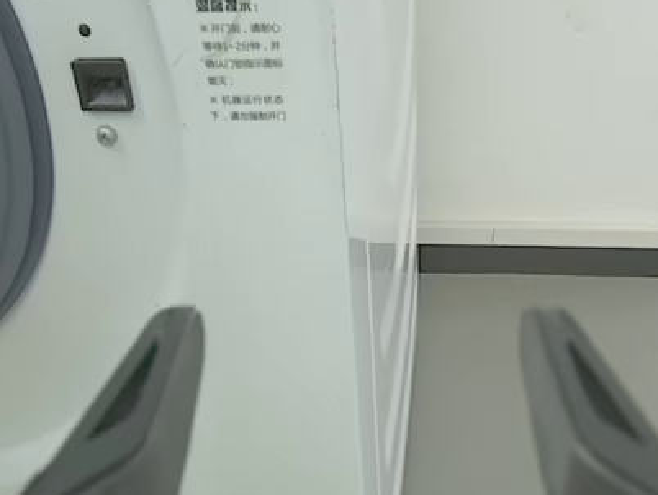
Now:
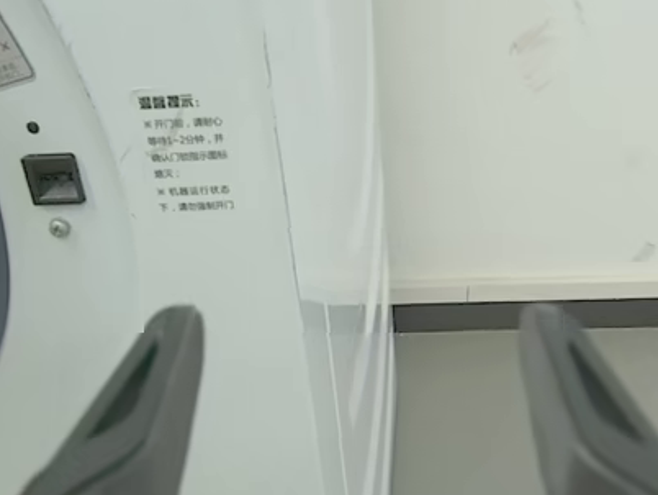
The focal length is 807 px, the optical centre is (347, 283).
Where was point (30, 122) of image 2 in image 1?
[81, 23]
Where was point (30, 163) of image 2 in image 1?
[79, 66]
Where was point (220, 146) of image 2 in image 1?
[275, 54]
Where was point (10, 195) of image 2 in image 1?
[58, 100]
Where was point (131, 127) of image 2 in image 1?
[187, 30]
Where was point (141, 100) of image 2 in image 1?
[198, 3]
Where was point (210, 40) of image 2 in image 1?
out of view
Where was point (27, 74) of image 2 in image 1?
out of view
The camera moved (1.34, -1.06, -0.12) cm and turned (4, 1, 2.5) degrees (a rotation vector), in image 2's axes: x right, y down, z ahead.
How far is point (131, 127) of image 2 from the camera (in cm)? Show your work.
In image 1: (187, 30)
Lens distortion: small
Corrected for the turn = (187, 30) rotated by (-4, -1, -2.5) degrees = (166, 97)
Disparity in x = 166 - 131 = 35 px
Pixels from centre = 166 - 347 = -181 px
Depth = (focal length * move right - pixels from centre * move ahead) / disparity = (807 * 1.34 - (-181) * (-0.12)) / 35 = (1081.38 - 21.72) / 35 = 1059.66 / 35 = 30.3 cm
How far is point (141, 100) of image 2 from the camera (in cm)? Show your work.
In image 1: (198, 3)
Lens distortion: small
Corrected for the turn = (198, 3) rotated by (-4, -1, -2.5) degrees = (176, 71)
Disparity in x = 176 - 141 = 35 px
Pixels from centre = 176 - 347 = -171 px
Depth = (focal length * move right - pixels from centre * move ahead) / disparity = (807 * 1.34 - (-171) * (-0.12)) / 35 = (1081.38 - 20.52) / 35 = 1060.86 / 35 = 30.3 cm
